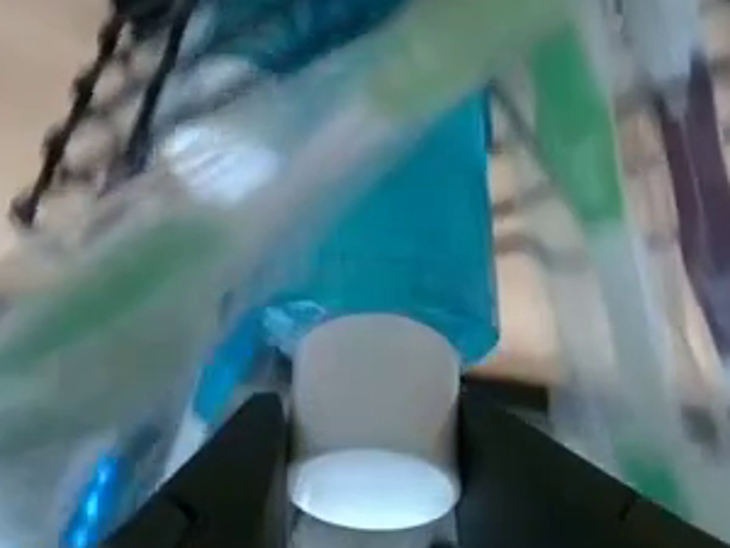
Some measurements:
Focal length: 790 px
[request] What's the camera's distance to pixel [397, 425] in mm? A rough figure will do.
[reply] 92 millimeters
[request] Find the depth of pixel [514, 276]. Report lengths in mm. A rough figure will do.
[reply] 333 millimeters
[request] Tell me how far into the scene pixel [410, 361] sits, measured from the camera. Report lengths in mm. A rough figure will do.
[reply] 97 millimeters
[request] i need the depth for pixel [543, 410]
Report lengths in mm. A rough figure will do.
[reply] 388 millimeters
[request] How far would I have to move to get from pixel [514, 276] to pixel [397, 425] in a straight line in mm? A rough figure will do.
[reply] 248 millimeters
